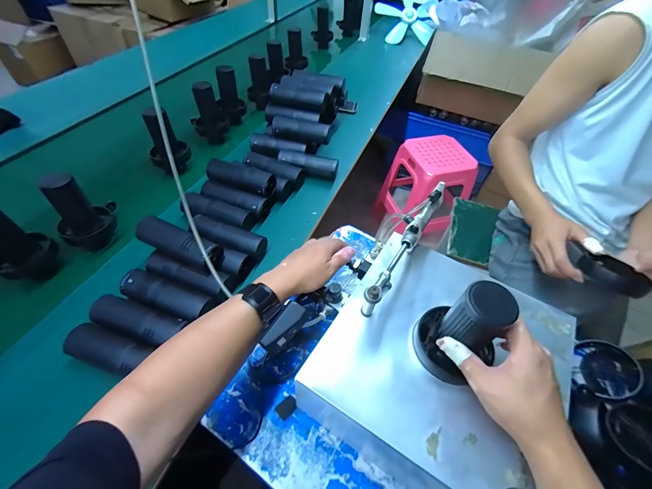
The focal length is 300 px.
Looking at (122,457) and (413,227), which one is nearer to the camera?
(122,457)

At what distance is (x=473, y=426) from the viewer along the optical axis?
0.352 meters

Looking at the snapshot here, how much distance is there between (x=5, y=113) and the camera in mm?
897

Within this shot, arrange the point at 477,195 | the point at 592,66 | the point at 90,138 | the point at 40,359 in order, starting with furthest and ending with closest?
the point at 477,195 → the point at 90,138 → the point at 592,66 → the point at 40,359

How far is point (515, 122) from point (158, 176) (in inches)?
35.04

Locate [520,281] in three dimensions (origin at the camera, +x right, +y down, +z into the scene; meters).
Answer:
(0.442, 0.084, 0.689)

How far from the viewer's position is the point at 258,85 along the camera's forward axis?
1058 millimetres

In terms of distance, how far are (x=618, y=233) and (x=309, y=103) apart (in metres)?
0.822

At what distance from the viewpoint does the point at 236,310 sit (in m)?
0.384

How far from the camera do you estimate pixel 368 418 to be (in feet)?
1.200

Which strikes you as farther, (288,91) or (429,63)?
(429,63)

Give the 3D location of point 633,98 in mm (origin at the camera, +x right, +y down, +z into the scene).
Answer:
(556, -263, 549)

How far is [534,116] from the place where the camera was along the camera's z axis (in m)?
0.652

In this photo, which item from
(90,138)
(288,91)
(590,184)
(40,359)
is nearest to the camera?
(40,359)

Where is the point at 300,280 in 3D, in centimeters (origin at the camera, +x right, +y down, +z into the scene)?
(-3.7, 5.2, 43.8)

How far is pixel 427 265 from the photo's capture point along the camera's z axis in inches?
19.87

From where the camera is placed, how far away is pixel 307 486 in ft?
1.425

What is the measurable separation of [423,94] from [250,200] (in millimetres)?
1347

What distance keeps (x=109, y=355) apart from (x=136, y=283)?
12.4cm

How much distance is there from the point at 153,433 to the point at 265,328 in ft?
0.510

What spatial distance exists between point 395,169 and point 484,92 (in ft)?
1.848

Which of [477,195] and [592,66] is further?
[477,195]

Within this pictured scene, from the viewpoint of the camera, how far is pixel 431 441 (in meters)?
0.342
